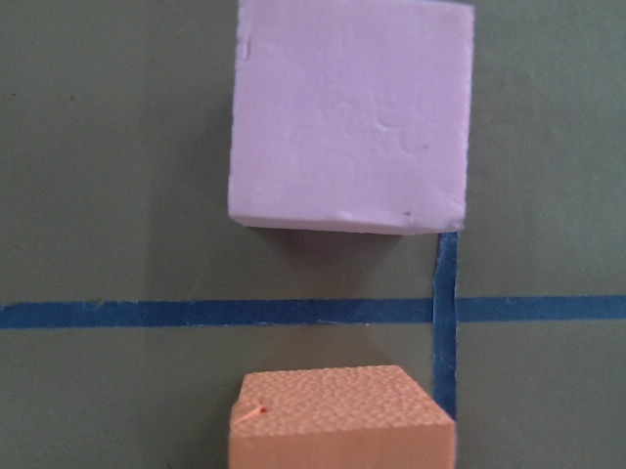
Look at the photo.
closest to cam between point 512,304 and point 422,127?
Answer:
It looks like point 422,127 is nearer.
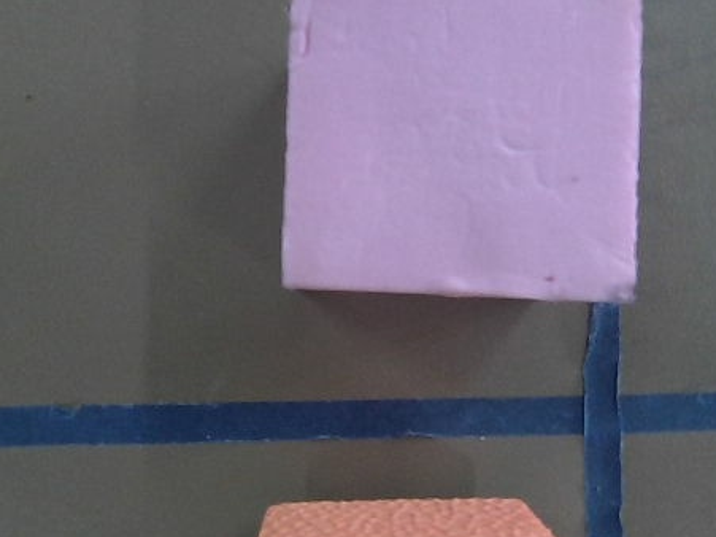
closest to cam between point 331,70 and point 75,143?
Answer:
It looks like point 331,70 is nearer.
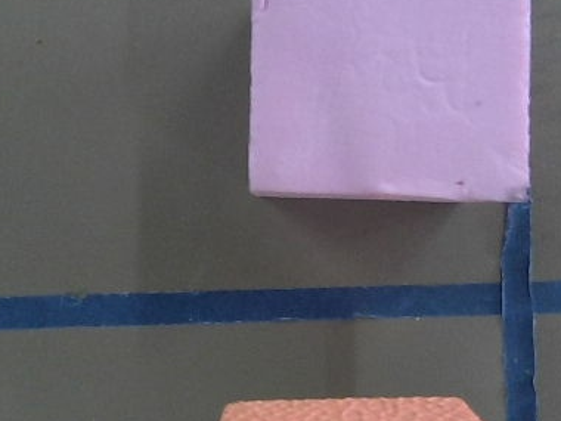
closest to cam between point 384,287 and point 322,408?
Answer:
It looks like point 322,408 is nearer.
